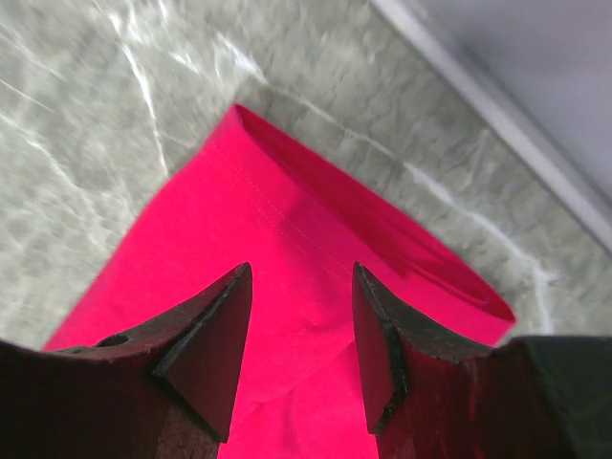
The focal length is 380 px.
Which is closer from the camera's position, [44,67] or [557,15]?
[557,15]

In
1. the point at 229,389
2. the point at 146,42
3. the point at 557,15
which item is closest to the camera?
the point at 229,389

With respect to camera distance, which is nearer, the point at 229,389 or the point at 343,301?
the point at 229,389

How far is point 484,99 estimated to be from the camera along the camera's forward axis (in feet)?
0.604

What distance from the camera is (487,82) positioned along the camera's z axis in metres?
0.183

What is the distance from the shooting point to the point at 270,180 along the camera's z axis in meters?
0.176

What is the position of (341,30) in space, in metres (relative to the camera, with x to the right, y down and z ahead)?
(0.013, -0.094, 0.177)

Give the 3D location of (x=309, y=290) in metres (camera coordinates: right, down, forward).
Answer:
(-0.002, 0.031, 0.186)

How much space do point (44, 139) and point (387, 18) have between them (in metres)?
0.182

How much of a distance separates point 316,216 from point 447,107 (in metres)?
0.084

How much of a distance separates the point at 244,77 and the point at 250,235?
0.253 ft

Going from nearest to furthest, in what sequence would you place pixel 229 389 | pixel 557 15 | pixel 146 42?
1. pixel 229 389
2. pixel 557 15
3. pixel 146 42

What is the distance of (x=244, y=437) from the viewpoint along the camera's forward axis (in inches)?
8.80

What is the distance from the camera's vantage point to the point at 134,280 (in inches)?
7.59

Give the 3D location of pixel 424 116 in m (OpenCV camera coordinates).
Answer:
(0.054, -0.055, 0.185)

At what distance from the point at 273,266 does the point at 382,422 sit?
11.2cm

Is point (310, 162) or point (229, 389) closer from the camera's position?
point (229, 389)

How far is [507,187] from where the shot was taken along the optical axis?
0.191 meters

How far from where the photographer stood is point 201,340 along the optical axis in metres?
0.085

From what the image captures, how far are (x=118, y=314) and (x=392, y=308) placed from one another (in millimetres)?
159

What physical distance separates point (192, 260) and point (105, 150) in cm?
7.3

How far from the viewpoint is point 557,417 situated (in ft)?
0.097

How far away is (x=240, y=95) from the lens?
7.27 inches

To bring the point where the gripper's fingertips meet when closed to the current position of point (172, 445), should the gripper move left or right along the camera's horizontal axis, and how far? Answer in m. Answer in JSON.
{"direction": "left", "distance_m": 0.023}

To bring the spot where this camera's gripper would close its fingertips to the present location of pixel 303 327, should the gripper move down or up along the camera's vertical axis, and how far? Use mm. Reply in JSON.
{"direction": "down", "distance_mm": 32}

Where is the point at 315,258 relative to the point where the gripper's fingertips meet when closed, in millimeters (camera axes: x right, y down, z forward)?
(6, -3, 36)

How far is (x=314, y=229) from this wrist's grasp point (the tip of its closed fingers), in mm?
38
